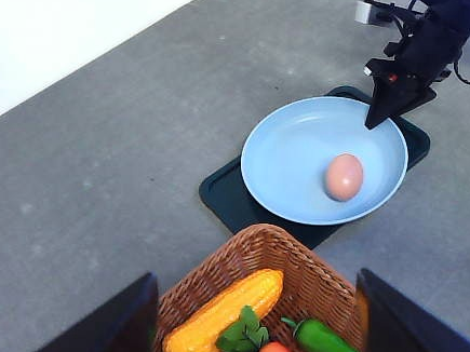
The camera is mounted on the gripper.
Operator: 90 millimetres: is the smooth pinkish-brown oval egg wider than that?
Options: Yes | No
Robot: No
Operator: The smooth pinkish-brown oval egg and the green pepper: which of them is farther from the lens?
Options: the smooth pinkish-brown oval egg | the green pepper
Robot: the smooth pinkish-brown oval egg
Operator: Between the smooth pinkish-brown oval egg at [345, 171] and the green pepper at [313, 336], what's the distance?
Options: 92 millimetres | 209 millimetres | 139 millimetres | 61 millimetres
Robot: 209 millimetres
